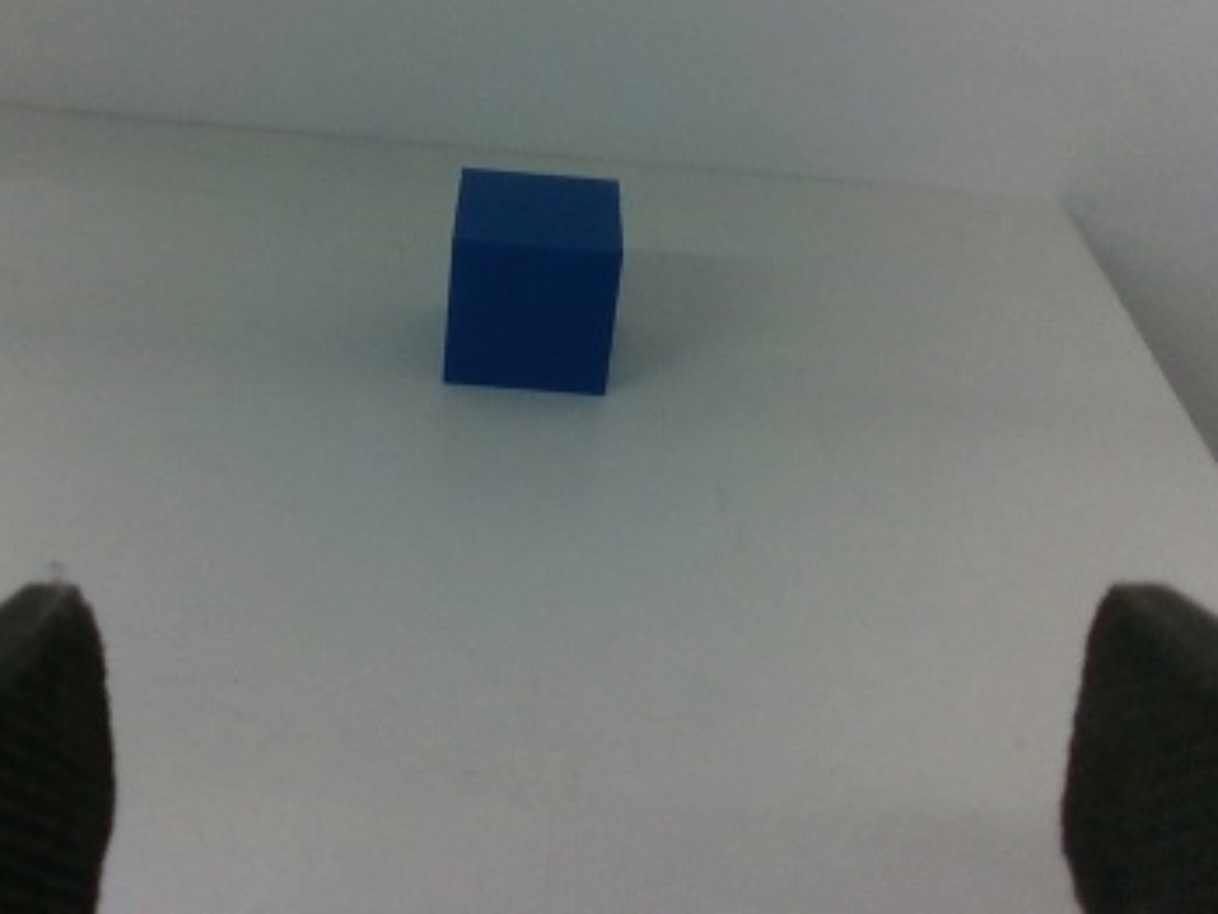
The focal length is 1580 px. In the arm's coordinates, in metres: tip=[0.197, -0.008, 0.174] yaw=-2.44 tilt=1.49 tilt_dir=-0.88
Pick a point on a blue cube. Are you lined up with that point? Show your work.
Blue cube: pixel (533, 281)
Going straight down, the gripper lands: below the picture
Offset right in the picture ≈ 0.010 m
Offset up in the picture ≈ 0.332 m
Picture right, in the arm's axes = (cos(yaw), sin(yaw)) = (cos(-2.44), sin(-2.44)) = (-0.764, -0.645)
Picture up, in the arm's axes = (-sin(yaw), cos(yaw)) = (0.645, -0.764)
Move = offset right × picture right + offset up × picture up = 0.010 × (-0.764, -0.645) + 0.332 × (0.645, -0.764) = (0.207, -0.260) m
Goal = tip + move = (0.197, -0.008) + (0.207, -0.260) = (0.404, -0.268) m
Distance to move = √(0.207² + (-0.260)²) = 0.332 m
Lined up (within 0.02 m)? 0.332 ≥ 0.02, so no
